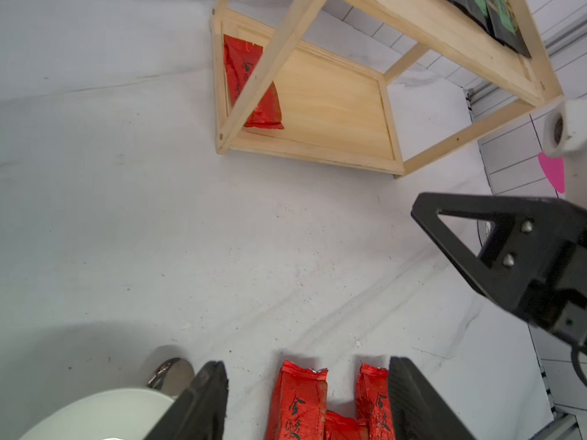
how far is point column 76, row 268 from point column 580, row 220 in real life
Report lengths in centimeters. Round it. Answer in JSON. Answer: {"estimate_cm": 33}
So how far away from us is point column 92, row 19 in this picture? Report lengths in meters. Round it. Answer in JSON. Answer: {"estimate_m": 0.29}
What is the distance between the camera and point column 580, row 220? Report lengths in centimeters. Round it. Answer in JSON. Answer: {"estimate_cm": 14}
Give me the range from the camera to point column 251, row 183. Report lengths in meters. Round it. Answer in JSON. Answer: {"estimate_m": 0.34}
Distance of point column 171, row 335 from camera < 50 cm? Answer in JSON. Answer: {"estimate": true}
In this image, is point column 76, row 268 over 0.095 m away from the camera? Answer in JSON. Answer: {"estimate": true}
